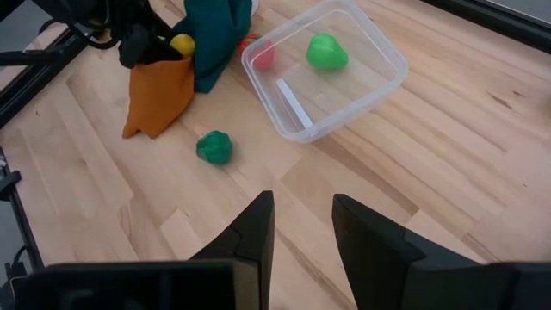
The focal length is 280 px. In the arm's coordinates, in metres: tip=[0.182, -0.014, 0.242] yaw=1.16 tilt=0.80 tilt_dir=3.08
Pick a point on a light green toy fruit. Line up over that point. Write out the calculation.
Light green toy fruit: at (325, 54)
Where the gripper would land: (356, 248)
Offset right in the picture ≈ -0.011 m
Offset up in the picture ≈ 0.256 m
Picture right, in the arm's axes = (cos(yaw), sin(yaw)) = (cos(1.16), sin(1.16)) = (0.399, 0.917)
Picture up, in the arm's axes = (-sin(yaw), cos(yaw)) = (-0.917, 0.399)
Move = offset right * picture right + offset up * picture up = -0.011 * (0.399, 0.917) + 0.256 * (-0.917, 0.399) = (-0.239, 0.092) m
New position = tip + move = (0.182, -0.014) + (-0.239, 0.092) = (-0.057, 0.078) m
Length of the move = sqrt((-0.239)^2 + 0.092^2) = 0.256 m
Lined up before the move (within 0.02 m)? 0.256 >= 0.02, so no
